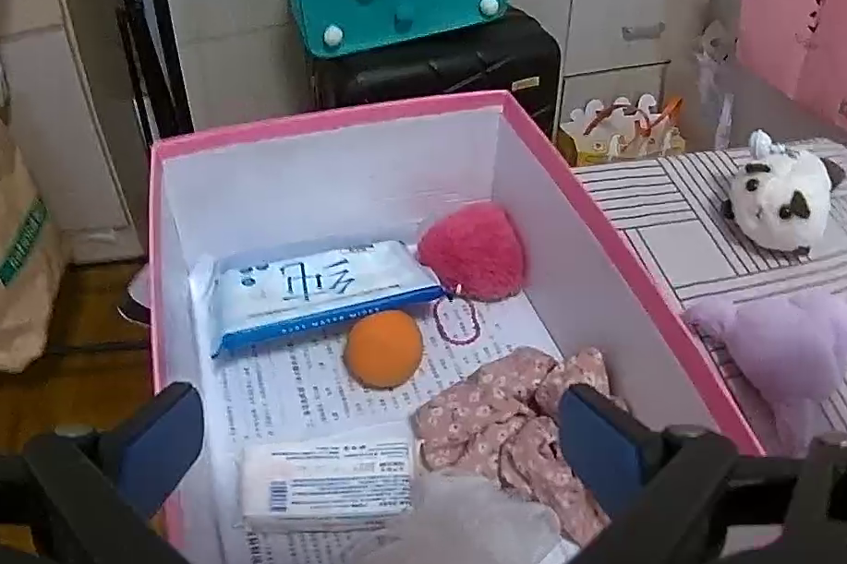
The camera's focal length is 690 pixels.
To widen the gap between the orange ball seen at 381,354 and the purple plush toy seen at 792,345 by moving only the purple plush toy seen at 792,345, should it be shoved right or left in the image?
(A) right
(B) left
(A) right
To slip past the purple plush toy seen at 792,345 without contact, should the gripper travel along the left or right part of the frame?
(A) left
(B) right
(A) left
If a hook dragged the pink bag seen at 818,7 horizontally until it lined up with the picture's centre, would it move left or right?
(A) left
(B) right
(A) left
